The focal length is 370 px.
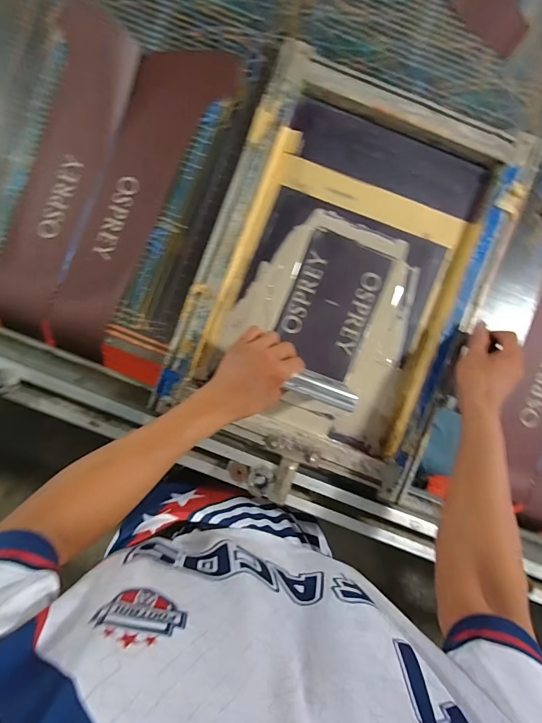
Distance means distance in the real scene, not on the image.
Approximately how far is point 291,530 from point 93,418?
1.060 ft

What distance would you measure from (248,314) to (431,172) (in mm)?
331

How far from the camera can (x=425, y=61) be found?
547 millimetres

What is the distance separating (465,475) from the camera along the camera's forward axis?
1.361 ft

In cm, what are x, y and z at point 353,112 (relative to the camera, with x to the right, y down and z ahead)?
(11.6, -35.1, 53.2)

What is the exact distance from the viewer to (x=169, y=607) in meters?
0.247

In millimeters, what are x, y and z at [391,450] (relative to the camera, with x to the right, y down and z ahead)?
(172, 127, 530)

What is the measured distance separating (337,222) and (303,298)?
120 mm

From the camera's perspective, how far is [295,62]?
1.687ft

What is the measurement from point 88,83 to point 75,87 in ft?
0.068

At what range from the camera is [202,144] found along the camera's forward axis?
1.764 ft

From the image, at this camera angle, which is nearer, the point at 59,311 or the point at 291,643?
the point at 291,643

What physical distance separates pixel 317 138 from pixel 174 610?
0.592 m

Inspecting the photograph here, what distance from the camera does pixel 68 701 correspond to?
0.163 meters

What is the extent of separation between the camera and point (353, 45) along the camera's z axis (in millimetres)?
547

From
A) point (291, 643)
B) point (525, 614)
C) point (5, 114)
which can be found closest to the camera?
point (291, 643)

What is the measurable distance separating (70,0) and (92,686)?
0.771 m

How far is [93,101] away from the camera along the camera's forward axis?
1.706 feet

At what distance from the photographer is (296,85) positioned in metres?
0.516

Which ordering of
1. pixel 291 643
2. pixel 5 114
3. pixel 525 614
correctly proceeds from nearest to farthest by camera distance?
1. pixel 291 643
2. pixel 525 614
3. pixel 5 114

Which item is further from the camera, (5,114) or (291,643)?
(5,114)

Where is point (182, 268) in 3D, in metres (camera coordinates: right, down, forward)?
(-0.130, -0.135, 0.542)

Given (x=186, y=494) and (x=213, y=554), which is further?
(x=186, y=494)
